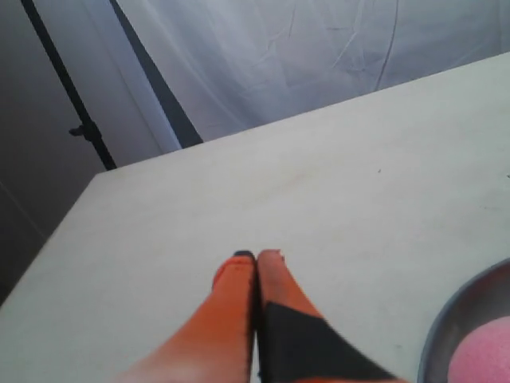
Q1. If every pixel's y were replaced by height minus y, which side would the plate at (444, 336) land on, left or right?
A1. Right

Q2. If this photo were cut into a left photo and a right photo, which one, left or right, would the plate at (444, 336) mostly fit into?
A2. Right

